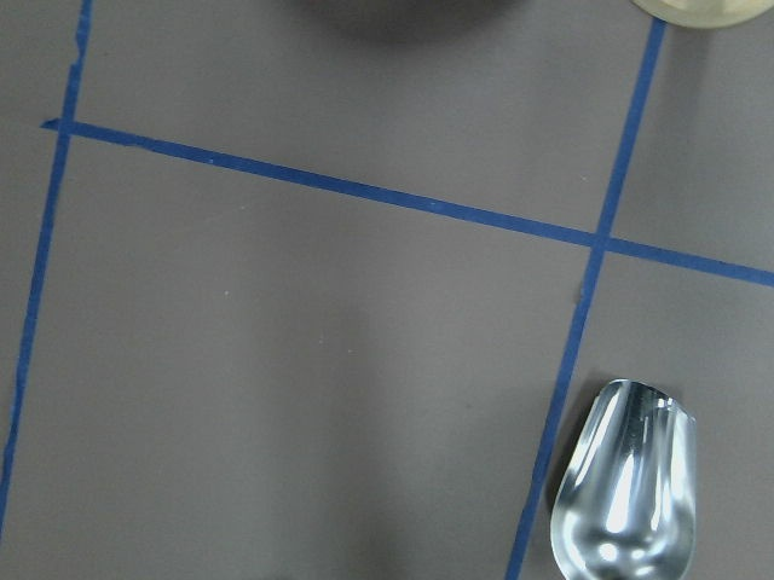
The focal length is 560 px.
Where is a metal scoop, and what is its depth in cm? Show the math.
Pixel: (624, 508)
Edges: (564, 479), (694, 479)
Size in the image = 694 − 564 = 130 px
Actual size ≈ 9.5 cm
Depth = focal length × actual size ÷ size in the image = 560 × 9.5 ÷ 130 = 40.9 cm
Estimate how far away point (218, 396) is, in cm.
42.1
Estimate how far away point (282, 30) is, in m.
0.397
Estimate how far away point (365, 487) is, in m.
0.420
